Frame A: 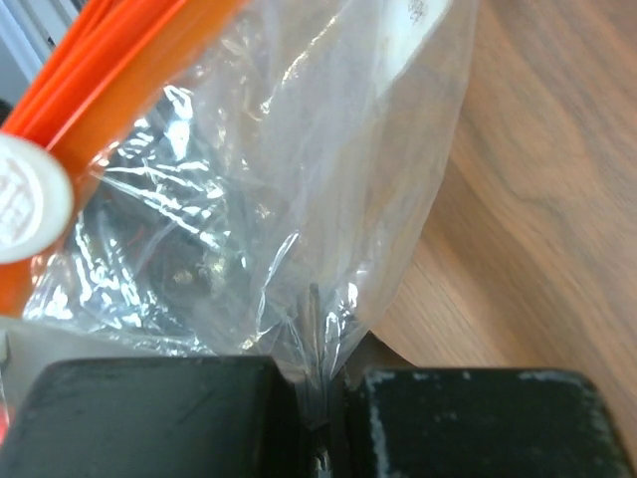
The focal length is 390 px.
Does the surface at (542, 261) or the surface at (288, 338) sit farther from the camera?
The surface at (542, 261).
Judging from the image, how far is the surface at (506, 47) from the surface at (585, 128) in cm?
6 centimeters.
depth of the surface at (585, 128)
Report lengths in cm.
20 centimeters.
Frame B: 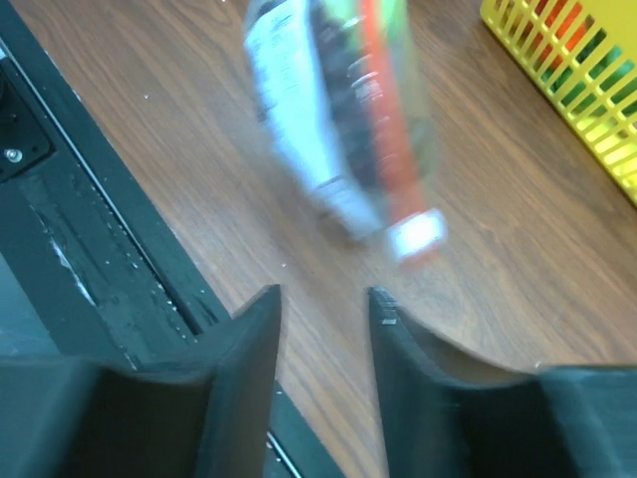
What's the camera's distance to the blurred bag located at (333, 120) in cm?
20 centimeters.
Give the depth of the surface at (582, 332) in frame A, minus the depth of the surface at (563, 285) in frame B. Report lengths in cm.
-16 centimeters.
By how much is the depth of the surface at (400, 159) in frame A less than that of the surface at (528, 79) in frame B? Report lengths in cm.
17 centimeters.
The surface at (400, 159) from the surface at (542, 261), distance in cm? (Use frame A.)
10 centimeters.
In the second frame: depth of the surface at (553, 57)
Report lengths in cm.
36 centimeters.
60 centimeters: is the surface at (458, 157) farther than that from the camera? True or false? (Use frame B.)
False.
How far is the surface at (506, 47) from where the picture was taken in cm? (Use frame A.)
21 centimeters.
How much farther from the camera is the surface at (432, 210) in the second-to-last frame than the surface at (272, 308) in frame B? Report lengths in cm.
12 centimeters.
